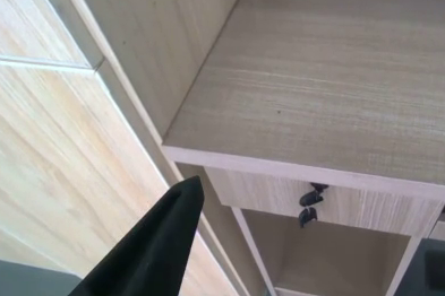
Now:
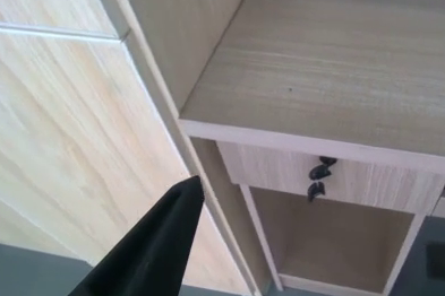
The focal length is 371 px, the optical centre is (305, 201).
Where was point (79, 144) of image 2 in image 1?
[61, 169]
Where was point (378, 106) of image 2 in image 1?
[371, 129]
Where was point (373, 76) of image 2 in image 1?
[365, 96]
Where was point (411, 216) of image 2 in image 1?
[407, 238]
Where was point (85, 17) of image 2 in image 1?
[55, 47]
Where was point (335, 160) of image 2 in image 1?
[327, 187]
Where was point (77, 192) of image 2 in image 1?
[63, 214]
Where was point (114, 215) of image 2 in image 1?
[103, 235]
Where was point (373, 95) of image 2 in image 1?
[365, 117]
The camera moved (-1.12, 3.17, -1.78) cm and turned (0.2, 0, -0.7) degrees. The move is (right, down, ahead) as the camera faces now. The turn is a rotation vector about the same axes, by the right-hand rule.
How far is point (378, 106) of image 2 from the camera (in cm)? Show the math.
In image 1: (371, 129)
Lens distortion: small
With the camera's turn undone = (371, 129) rotated by (-0.2, 0, 0.7) degrees = (372, 131)
Shift in y = 131 - 106 = 25 px
Pixels from centre = 131 - 201 = -70 px
Depth = (focal length * move down - pixels from centre * move ahead) / shift = (371 * 3.17 - (-70) * (-1.78)) / 25 = (1176.07 - 124.6) / 25 = 1051.47 / 25 = 42.1 cm
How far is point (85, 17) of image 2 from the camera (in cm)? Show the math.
In image 1: (55, 47)
Lens distortion: small
With the camera's turn undone = (55, 47) rotated by (-0.2, 0, 0.7) degrees = (57, 45)
Shift in x = 57 - 85 = -28 px
Pixels from centre = 57 - 305 = -248 px
Depth = (focal length * move right - pixels from centre * move ahead) / shift = (371 * (-1.12) - (-248) * (-1.78)) / (-28) = (-415.52 - 441.44) / (-28) = -856.96 / (-28) = 30.6 cm
